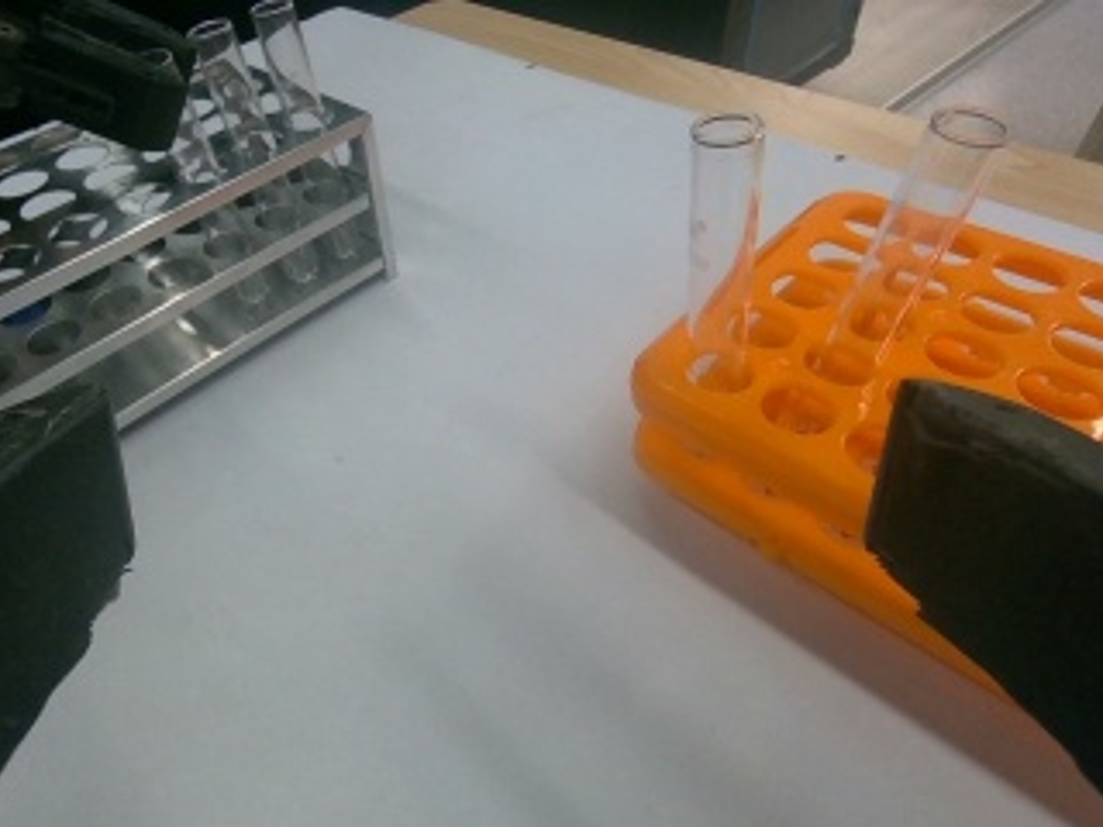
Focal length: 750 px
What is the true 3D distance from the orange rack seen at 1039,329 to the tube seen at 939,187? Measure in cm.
7.8 cm

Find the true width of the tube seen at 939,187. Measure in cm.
1.5 cm

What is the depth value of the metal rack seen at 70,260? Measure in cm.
22.7 cm

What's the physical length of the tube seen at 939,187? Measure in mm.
71 mm

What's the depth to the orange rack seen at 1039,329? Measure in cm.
20.1 cm

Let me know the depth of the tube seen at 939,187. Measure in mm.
155 mm

